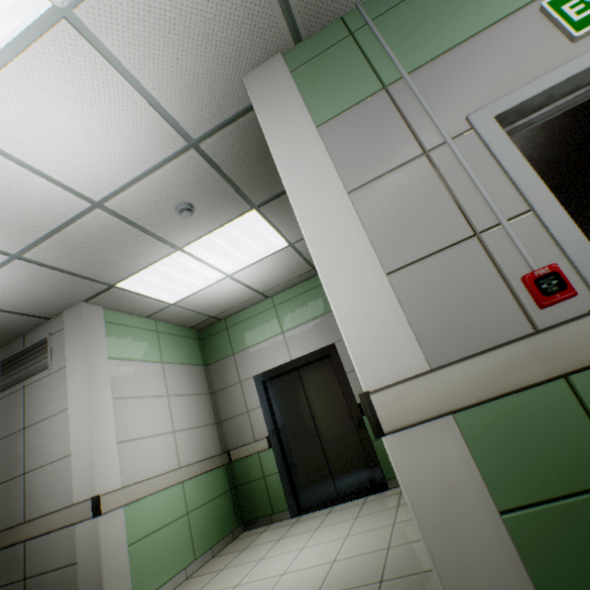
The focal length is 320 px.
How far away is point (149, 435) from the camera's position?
13.5 feet

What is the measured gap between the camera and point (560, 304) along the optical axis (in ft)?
4.03

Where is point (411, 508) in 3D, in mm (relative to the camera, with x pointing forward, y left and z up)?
(1222, -448, -817)

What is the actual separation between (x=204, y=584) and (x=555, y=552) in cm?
360

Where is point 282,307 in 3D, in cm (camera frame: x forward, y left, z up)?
(558, 20, -21)

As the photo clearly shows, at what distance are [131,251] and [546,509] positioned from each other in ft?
12.1

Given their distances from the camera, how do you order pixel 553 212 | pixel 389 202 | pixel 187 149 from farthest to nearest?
pixel 187 149 → pixel 389 202 → pixel 553 212

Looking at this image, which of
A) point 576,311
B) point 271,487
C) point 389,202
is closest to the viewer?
point 576,311

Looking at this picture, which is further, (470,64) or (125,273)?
(125,273)

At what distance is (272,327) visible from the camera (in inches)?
219

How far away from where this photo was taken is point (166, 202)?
9.74 feet

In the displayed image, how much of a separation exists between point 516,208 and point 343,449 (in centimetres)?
432

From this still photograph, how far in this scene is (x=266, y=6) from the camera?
186cm

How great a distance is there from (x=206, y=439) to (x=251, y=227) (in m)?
3.37

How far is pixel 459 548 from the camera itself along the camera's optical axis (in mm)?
1139

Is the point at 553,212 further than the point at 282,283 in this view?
No

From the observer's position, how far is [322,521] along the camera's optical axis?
3.98 metres

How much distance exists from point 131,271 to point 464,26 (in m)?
3.65

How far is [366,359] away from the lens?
1.42 m

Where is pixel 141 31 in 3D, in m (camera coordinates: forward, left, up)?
(1.79, 0.84, 1.45)

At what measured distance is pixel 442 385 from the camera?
4.15ft

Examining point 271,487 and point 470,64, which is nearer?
point 470,64

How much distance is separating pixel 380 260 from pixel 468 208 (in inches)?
17.8
